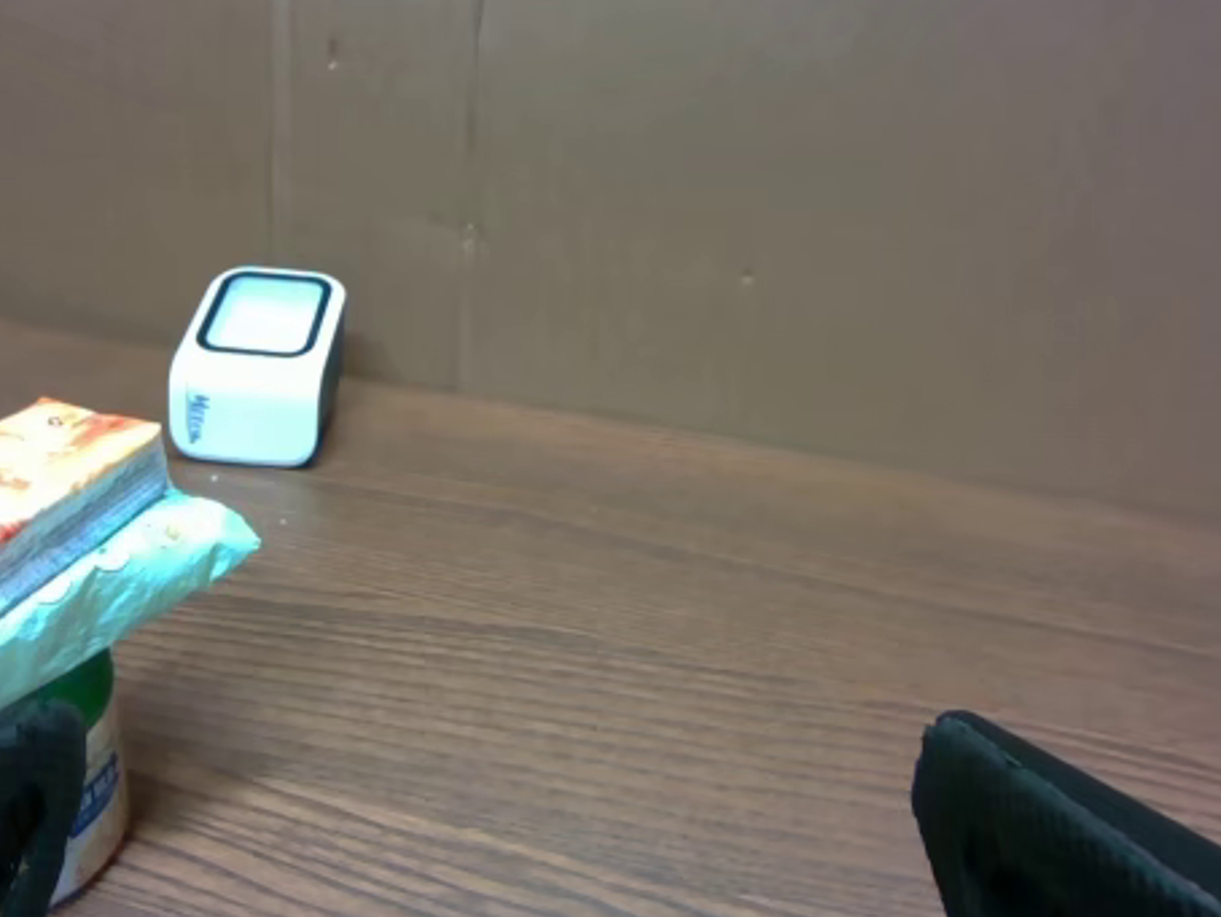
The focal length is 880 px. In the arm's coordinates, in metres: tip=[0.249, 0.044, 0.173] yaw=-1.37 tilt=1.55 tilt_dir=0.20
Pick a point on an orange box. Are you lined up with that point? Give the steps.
Orange box: at (1, 501)
Going straight down, the gripper lands: below the picture
Error right in the picture ≈ -0.129 m
Error up in the picture ≈ 0.128 m
Picture right, in the arm's axes = (cos(yaw), sin(yaw)) = (cos(-1.37), sin(-1.37)) = (0.199, -0.980)
Picture up, in the arm's axes = (-sin(yaw), cos(yaw)) = (0.980, 0.199)
Move = error right · picture right + error up · picture up = -0.129 · (0.199, -0.980) + 0.128 · (0.980, 0.199) = (0.100, 0.152) m
New position = tip + move = (0.249, 0.044) + (0.100, 0.152) = (0.349, 0.196) m
Distance to move = √(0.100² + 0.152²) = 0.182 m
Lined up (within 0.02 m)? 0.182 ≥ 0.02, so no
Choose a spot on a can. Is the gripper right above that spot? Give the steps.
Can: at (103, 794)
Going straight down, the gripper lands: below the picture
Error right in the picture ≈ -0.110 m
Error up in the picture ≈ 0.119 m
Picture right, in the arm's axes = (cos(yaw), sin(yaw)) = (cos(-1.37), sin(-1.37)) = (0.199, -0.980)
Picture up, in the arm's axes = (-sin(yaw), cos(yaw)) = (0.980, 0.199)
Move = error right · picture right + error up · picture up = -0.110 · (0.199, -0.980) + 0.119 · (0.980, 0.199) = (0.095, 0.131) m
New position = tip + move = (0.249, 0.044) + (0.095, 0.131) = (0.344, 0.175) m
Distance to move = √(0.095² + 0.131²) = 0.162 m
Lined up (within 0.02 m)? 0.162 ≥ 0.02, so no
